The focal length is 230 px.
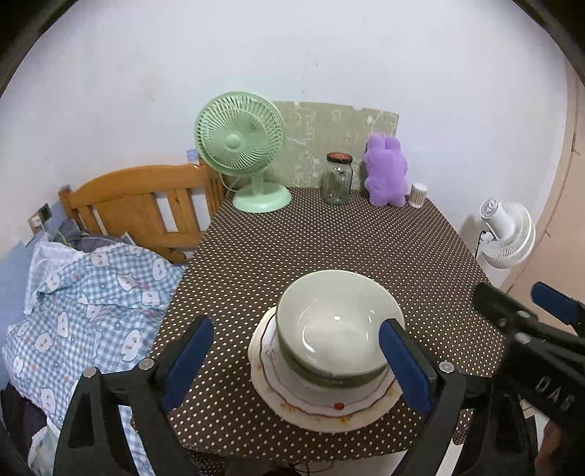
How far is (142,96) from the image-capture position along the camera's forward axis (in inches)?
18.73

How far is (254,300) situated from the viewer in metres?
0.38

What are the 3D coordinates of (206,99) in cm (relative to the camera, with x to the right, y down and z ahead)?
(-26.7, -47.0, 52.0)

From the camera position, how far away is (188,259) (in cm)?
92.0

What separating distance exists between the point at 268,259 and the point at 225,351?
211 millimetres

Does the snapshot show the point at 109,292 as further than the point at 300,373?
Yes

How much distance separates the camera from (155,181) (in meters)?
0.66

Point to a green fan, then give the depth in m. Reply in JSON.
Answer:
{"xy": [242, 146], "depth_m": 0.435}

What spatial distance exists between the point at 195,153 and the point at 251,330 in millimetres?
598

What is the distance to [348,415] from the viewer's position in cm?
19.4

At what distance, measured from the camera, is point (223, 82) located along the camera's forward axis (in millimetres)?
490

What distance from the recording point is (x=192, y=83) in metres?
0.48

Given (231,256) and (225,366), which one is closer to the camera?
(225,366)

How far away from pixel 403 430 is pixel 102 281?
3.103ft

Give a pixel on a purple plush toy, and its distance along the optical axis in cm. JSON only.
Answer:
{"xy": [387, 171], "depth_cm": 57.9}

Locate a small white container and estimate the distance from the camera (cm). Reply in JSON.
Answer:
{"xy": [418, 193], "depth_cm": 61.2}

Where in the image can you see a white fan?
(506,234)

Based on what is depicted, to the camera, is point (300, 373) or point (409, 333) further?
point (409, 333)

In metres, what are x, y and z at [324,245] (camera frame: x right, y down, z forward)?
(0.064, -0.020, 0.489)

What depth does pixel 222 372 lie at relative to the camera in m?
0.27

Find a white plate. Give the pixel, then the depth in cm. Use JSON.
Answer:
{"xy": [318, 402], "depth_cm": 20.6}

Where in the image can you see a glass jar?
(336,179)

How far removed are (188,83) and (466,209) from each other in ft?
3.73
